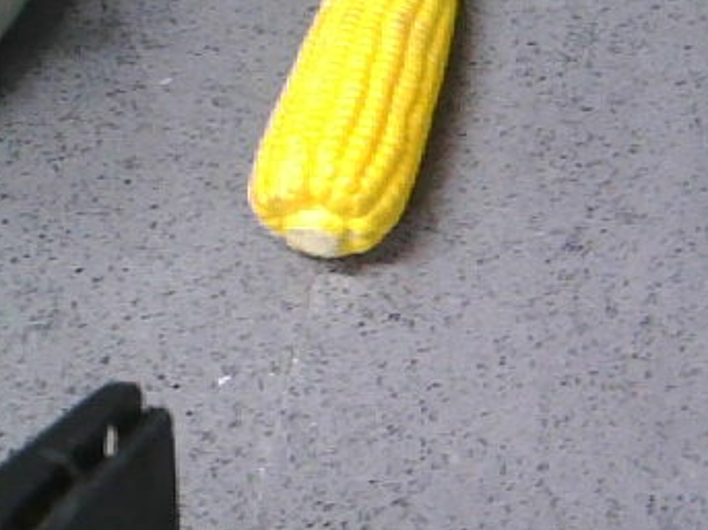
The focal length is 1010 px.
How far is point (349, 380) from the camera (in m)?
0.31
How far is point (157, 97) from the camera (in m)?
0.39
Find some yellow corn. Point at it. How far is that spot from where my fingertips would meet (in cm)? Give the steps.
Where the fingertips would meet: at (485, 448), depth ≈ 11.7 cm
Yellow corn: at (339, 151), depth ≈ 31.2 cm
Forward = object depth - fingertip depth = 31.2 - 11.7 = 19.5 cm
Right of the fingertips ≈ -4.0 cm
Down from the fingertips ≈ -3.8 cm
Distance = sqrt(forward^2 + right^2 + down^2) = sqrt(19.5^2 + (-4.0)^2 + (-3.8)^2) = 20.3 cm
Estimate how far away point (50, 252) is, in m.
0.35
